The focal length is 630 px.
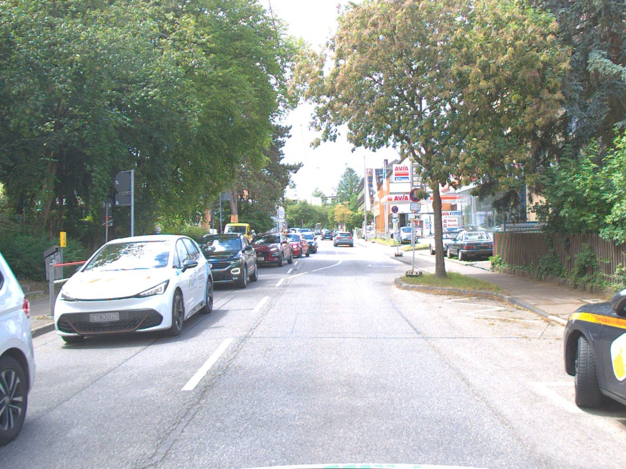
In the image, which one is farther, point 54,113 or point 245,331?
point 54,113

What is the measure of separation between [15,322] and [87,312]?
13.2 ft

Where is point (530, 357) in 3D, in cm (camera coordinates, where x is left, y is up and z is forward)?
(-271, -146, 777)

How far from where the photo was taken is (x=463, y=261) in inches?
1096

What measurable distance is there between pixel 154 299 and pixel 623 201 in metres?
9.28

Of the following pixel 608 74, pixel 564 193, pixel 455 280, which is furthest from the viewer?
pixel 455 280

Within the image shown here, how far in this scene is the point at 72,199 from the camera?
76.3ft

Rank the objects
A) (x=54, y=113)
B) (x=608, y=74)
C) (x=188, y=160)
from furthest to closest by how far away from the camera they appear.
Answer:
(x=188, y=160), (x=54, y=113), (x=608, y=74)

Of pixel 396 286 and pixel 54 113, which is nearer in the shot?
pixel 396 286

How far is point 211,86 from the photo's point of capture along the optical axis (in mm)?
27086

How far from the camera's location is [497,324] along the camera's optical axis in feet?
33.8

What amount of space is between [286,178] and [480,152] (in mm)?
35869

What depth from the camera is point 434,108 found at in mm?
17409

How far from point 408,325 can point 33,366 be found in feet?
20.6

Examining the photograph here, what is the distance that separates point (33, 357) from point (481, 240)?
25851mm

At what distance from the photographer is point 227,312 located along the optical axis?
476 inches

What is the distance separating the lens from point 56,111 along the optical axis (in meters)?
24.0

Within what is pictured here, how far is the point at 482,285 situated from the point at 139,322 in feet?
32.4

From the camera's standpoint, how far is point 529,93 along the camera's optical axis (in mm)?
15263

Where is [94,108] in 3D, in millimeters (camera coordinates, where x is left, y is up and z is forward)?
(6748, 3715, 19830)

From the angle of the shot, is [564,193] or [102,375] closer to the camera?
[102,375]

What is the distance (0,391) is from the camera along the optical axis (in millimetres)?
4869

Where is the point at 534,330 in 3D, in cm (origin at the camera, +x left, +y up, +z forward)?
(-348, -144, 980)
